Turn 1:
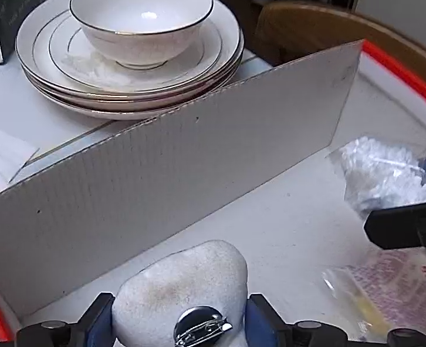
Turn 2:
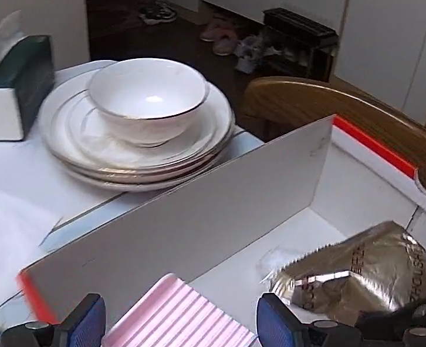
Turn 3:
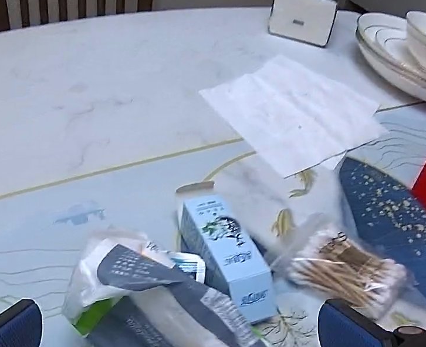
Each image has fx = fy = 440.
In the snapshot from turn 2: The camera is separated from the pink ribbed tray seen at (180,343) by 14.0 centimetres.
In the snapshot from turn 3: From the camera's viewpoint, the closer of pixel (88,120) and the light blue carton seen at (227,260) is the light blue carton seen at (227,260).
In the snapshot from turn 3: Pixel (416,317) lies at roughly 26.8 centimetres from the camera.
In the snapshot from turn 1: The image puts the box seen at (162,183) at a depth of 23.2 centimetres.
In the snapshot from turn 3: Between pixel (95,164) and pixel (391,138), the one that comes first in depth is pixel (95,164).
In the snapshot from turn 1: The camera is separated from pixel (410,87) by 24.5 centimetres.
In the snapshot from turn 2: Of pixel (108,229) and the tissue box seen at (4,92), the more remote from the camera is the tissue box seen at (4,92).
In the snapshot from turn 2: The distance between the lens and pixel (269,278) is 34.3 centimetres.
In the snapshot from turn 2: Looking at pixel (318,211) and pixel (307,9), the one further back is pixel (307,9).
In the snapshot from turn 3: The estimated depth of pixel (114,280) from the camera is 17.7 centimetres.
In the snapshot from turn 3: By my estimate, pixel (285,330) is 25.0 centimetres from the camera.
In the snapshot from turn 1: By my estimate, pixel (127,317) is 12.7 centimetres from the camera.
